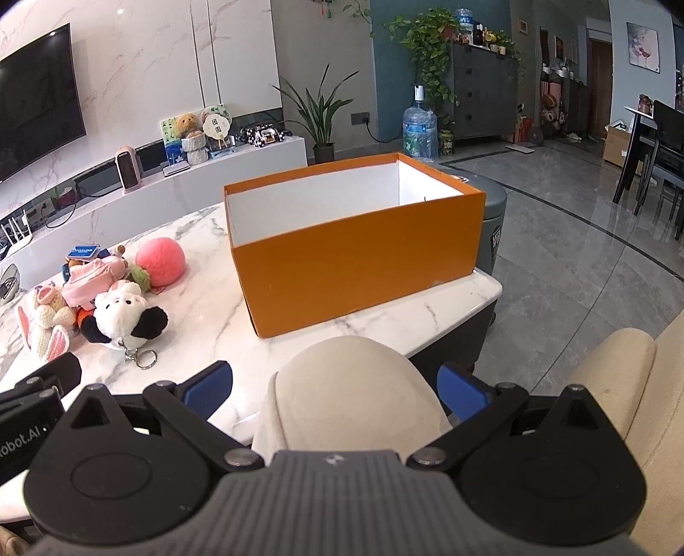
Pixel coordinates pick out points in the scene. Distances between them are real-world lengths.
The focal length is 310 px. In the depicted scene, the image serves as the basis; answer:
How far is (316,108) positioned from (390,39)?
0.921 metres

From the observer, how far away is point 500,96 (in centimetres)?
232.3

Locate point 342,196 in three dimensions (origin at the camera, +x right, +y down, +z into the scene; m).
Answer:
(0.009, -0.147, 0.497)

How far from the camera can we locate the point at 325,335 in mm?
341

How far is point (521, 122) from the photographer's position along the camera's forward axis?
267.7cm

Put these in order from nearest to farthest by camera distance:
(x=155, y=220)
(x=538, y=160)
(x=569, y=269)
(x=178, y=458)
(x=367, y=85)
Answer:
(x=178, y=458) < (x=569, y=269) < (x=155, y=220) < (x=367, y=85) < (x=538, y=160)

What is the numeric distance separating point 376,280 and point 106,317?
0.310 meters

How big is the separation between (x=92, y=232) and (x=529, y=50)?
15.802 ft

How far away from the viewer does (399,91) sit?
6.998ft

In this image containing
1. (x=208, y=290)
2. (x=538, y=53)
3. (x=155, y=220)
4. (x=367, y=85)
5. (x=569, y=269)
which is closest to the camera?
(x=208, y=290)

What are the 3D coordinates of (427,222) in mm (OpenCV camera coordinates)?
(97, -71, 330)

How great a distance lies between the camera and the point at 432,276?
37.9cm

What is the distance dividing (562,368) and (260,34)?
2147 mm

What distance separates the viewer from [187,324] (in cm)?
36.9

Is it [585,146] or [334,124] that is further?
[585,146]

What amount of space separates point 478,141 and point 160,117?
272.7cm

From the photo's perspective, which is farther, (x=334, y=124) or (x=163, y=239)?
(x=334, y=124)

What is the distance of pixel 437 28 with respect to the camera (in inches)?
67.79

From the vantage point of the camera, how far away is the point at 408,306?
0.366m

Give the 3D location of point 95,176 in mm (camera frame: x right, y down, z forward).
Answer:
(-1346, -626, 1331)

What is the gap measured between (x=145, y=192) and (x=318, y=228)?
1469 millimetres

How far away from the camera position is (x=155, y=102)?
133.2 centimetres

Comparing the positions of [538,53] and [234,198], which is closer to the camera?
[234,198]
